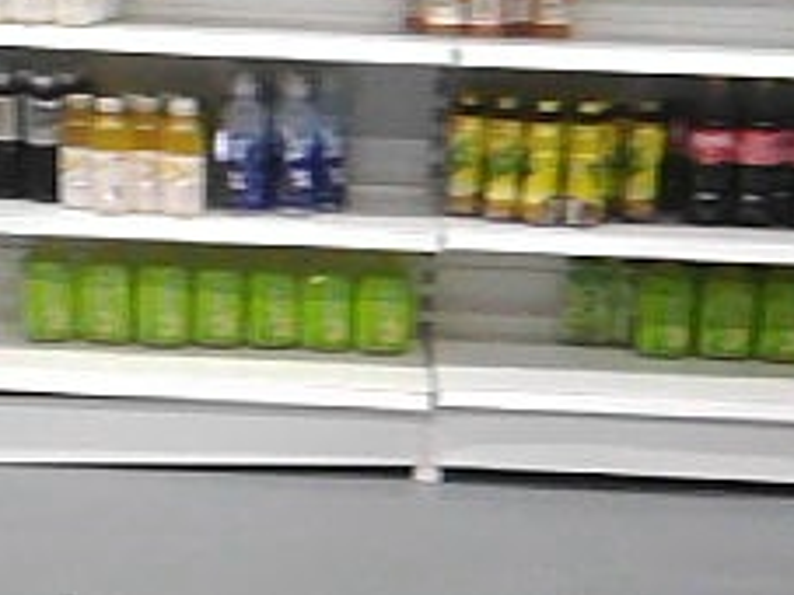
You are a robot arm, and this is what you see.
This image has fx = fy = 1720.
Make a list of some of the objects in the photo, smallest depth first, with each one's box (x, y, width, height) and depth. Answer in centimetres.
- green can: [21, 256, 56, 87], 302.0 cm
- green can: [77, 259, 59, 84], 302.4 cm
- green can: [133, 259, 59, 87], 302.9 cm
- green can: [192, 262, 56, 84], 303.3 cm
- green can: [248, 266, 53, 84], 303.5 cm
- green can: [301, 266, 56, 88], 303.5 cm
- green can: [353, 270, 63, 87], 304.1 cm
- green can: [696, 262, 63, 98], 306.7 cm
- green can: [633, 262, 63, 95], 307.6 cm

